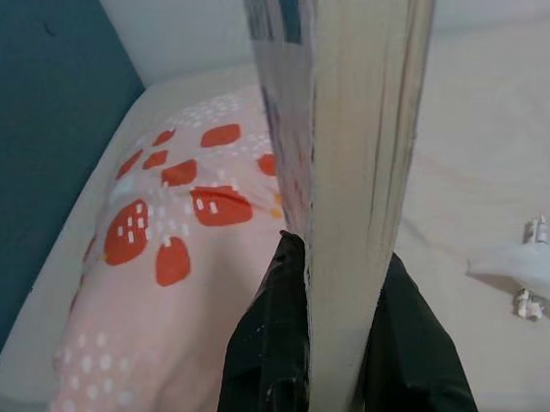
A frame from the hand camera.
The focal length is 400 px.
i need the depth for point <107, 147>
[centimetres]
Around 92.7 cm.

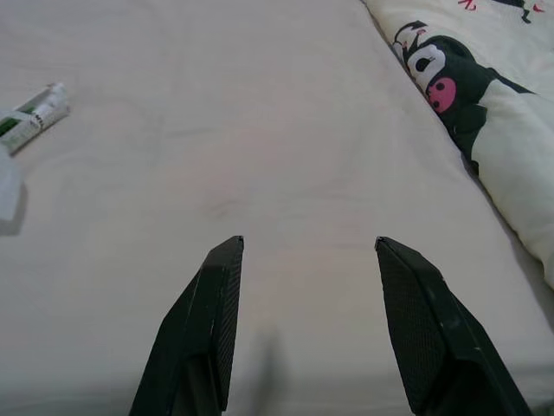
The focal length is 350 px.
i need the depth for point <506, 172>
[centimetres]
Around 30.8 cm.

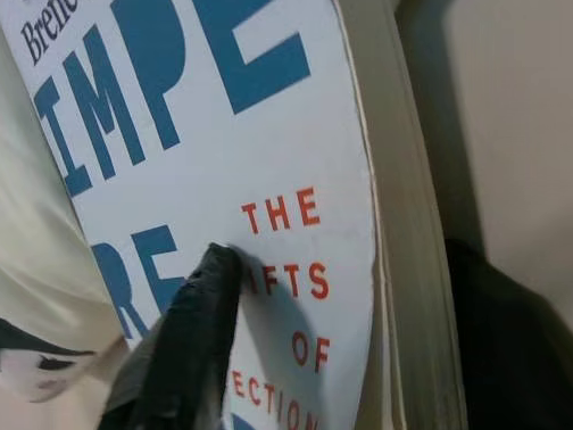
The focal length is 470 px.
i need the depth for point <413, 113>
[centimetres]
Around 7.6 cm.

